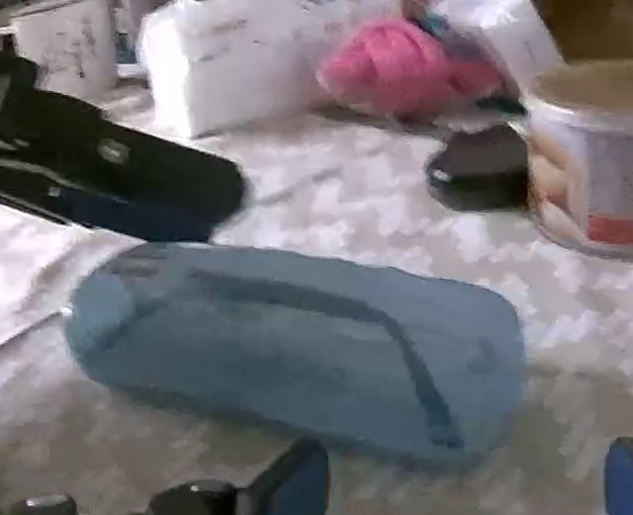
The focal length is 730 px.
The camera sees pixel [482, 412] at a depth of 6.6 inches.
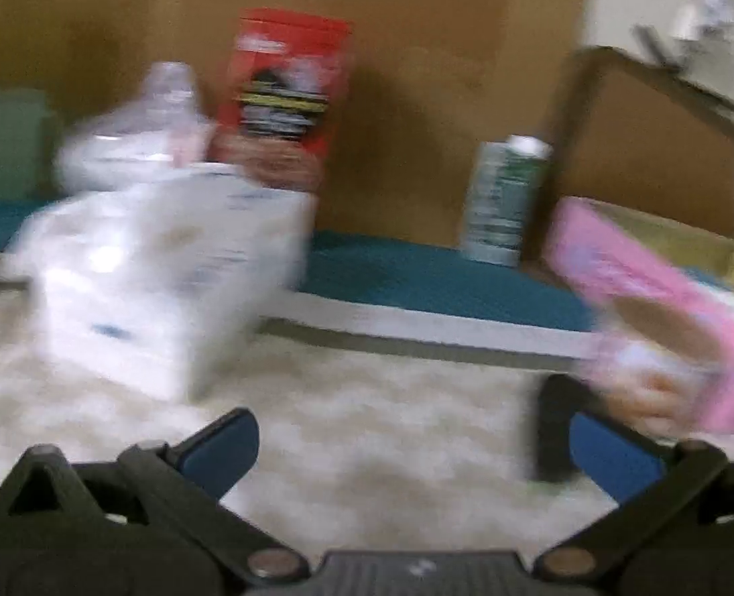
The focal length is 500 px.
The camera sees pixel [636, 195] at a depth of 20.0 inches.
